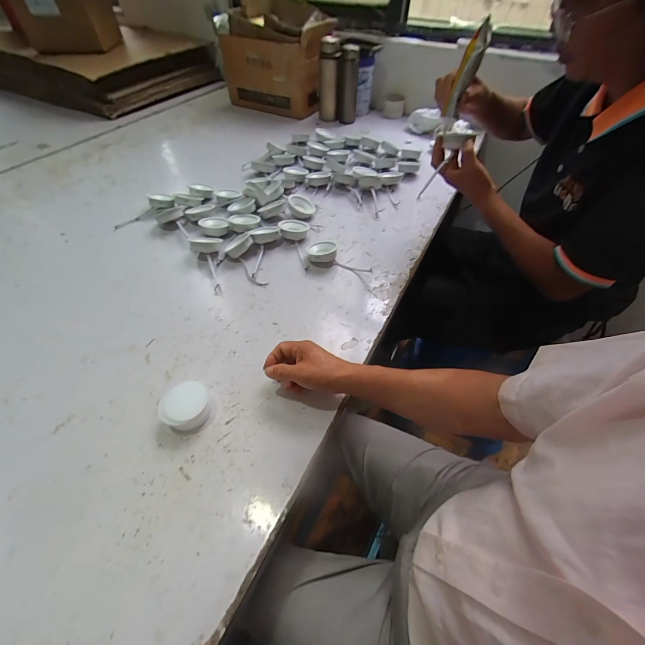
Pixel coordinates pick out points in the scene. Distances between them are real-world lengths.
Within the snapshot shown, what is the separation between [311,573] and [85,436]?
387 mm

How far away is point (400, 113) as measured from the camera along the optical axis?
4.159ft

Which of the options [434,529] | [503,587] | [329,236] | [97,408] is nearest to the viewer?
[503,587]

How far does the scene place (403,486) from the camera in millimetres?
505

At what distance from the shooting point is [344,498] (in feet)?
3.541

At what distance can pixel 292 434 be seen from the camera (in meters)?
0.446

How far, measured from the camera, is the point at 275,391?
48.1 cm

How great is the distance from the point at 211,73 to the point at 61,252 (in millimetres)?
1385

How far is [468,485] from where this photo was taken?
1.569 ft

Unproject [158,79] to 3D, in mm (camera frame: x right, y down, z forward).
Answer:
(-732, -1086, 1393)

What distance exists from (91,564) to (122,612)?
64mm

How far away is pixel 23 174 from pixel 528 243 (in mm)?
1329

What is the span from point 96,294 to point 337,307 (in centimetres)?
46.8

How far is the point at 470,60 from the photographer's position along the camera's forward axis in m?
0.509

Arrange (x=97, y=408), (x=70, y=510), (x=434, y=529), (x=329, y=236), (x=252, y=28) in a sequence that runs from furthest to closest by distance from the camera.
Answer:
(x=252, y=28) > (x=329, y=236) > (x=97, y=408) > (x=70, y=510) > (x=434, y=529)

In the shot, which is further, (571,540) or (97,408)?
(97,408)

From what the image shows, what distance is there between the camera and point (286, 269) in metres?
0.668

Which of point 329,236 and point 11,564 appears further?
point 329,236

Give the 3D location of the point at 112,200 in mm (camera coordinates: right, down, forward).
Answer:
(-563, -326, 836)

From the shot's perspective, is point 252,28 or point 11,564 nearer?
point 11,564

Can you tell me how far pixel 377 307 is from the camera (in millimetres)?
596

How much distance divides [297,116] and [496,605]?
151.4 centimetres

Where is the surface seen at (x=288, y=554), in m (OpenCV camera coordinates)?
(-0.055, 0.374, 0.503)
